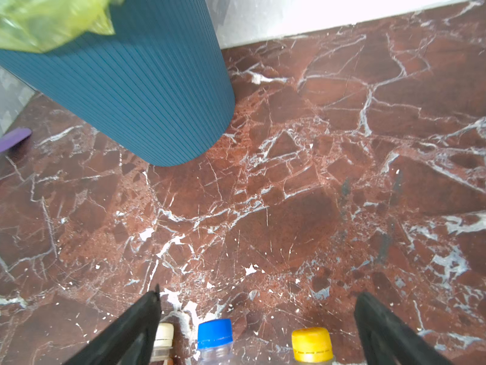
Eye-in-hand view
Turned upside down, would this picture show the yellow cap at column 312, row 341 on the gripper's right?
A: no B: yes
A
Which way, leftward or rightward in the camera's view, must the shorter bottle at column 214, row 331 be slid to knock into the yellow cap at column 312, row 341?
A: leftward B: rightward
B
